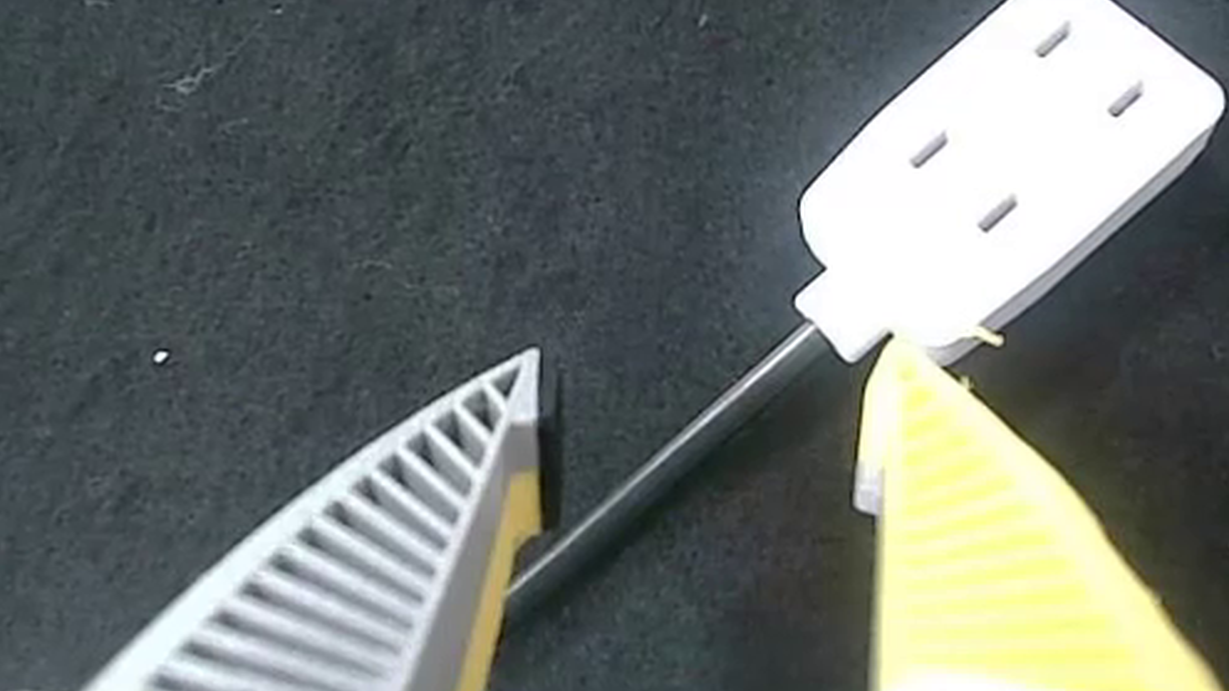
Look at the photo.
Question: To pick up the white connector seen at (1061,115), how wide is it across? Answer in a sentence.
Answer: That'd be about 3 centimeters.

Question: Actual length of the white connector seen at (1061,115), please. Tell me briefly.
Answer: 6 centimeters end to end.

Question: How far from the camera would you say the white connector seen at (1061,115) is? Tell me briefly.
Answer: Estimated at 14 centimeters.

